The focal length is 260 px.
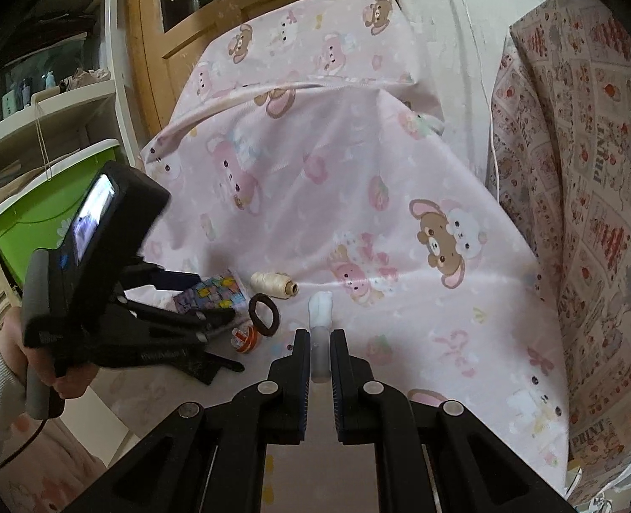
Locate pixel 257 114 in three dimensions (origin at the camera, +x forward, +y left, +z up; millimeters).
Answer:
(197, 50, 124)

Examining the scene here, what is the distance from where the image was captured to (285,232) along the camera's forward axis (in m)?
0.254

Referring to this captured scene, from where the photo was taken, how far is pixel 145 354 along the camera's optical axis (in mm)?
116

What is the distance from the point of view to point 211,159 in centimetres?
23.9

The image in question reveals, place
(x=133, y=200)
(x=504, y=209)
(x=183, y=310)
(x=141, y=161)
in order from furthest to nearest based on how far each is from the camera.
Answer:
(x=504, y=209) → (x=141, y=161) → (x=183, y=310) → (x=133, y=200)

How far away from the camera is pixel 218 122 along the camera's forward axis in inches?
8.51

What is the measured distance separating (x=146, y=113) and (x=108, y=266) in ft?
2.709

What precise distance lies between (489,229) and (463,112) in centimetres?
21.4

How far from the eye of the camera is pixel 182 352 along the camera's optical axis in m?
0.139

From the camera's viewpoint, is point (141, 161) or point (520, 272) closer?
point (520, 272)

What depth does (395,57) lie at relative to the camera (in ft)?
0.841

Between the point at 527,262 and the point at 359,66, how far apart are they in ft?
1.078

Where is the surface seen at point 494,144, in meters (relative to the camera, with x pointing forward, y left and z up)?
(0.287, -0.261, 0.169)

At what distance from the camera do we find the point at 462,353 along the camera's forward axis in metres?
0.164

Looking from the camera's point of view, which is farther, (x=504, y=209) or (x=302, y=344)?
(x=504, y=209)

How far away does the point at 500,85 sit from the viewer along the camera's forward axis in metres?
0.235

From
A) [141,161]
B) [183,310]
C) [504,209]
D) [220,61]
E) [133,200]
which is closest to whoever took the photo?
[133,200]

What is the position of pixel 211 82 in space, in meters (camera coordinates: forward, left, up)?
(0.389, 0.200, 0.337)

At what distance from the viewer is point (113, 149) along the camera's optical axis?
49.5 cm

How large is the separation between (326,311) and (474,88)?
15.06 inches

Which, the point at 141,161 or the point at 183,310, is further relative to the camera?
the point at 141,161

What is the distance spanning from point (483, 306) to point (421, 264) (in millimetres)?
78

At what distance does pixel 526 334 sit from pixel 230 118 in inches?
12.80
